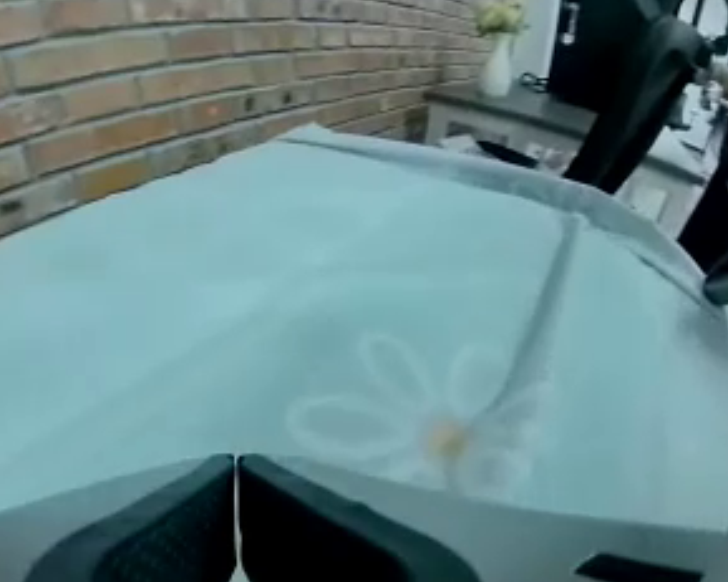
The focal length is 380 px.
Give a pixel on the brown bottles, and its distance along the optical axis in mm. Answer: No brown bottles in view, so I can't say.
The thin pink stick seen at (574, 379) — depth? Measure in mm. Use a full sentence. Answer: This photo doesn't show any thin pink stick.
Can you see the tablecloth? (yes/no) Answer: yes
